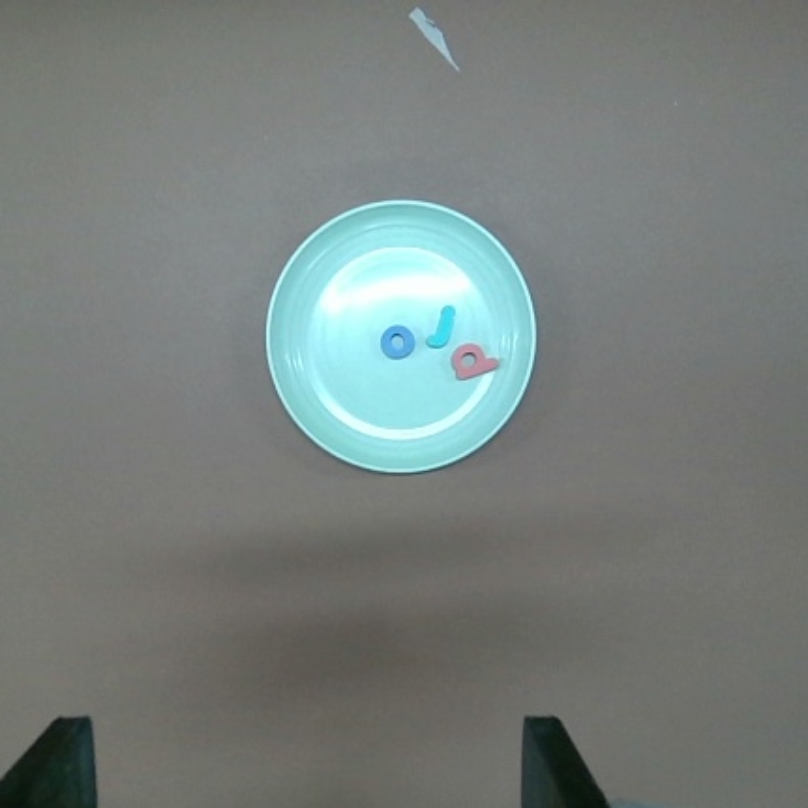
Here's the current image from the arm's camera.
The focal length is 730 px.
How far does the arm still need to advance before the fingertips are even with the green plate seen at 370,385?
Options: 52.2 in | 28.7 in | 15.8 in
15.8 in
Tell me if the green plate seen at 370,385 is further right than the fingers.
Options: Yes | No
Yes
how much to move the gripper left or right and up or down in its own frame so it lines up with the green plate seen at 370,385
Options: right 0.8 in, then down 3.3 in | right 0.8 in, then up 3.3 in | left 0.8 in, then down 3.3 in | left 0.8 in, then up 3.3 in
right 0.8 in, then up 3.3 in
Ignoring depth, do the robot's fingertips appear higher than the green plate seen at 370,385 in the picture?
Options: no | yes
no
